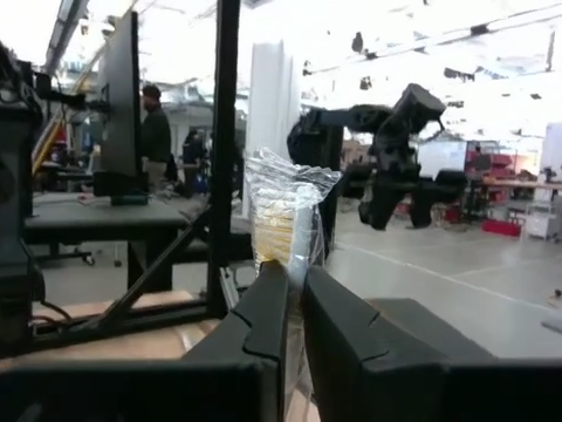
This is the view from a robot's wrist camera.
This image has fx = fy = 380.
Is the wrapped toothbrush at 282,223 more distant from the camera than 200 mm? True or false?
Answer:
False.
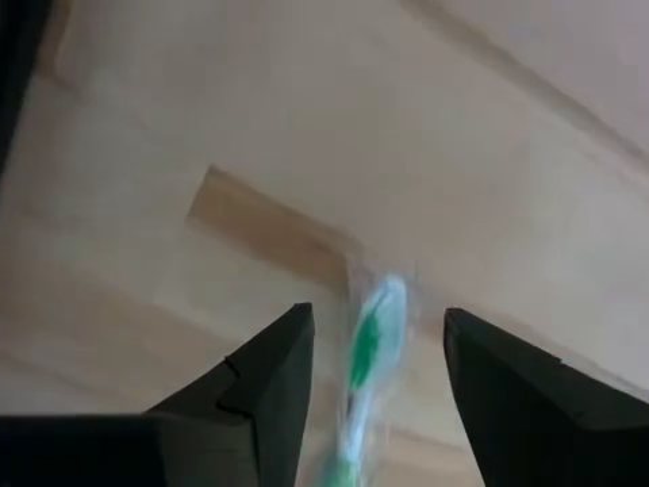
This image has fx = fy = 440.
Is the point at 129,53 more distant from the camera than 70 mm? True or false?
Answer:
True.
